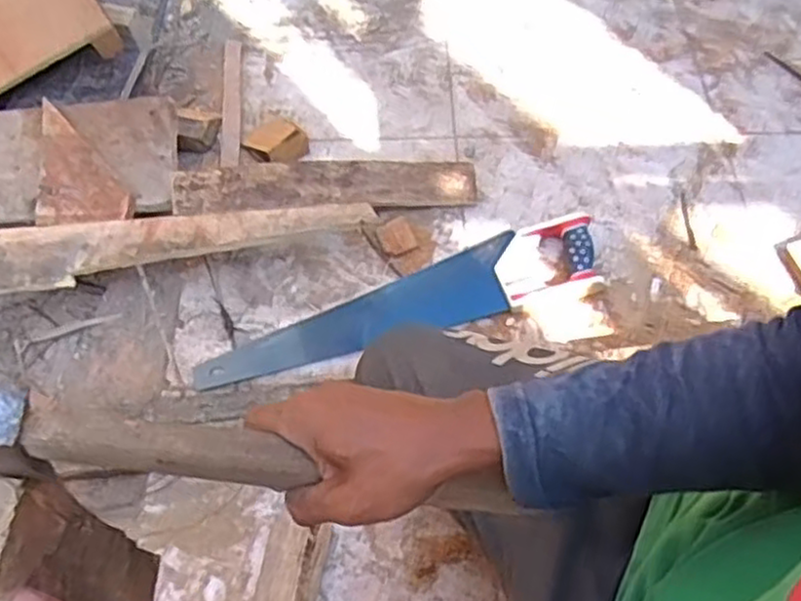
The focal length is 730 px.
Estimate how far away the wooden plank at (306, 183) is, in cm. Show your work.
Endpoints: (173, 188), (476, 181)
Real span ≈ 40.3 cm
Apparent span = √((476 - 173)² + (188 - 181)²) = 303 px
Depth = focal length × real span / apparent span = 730 × 40.3 / 303 = 97.1 cm
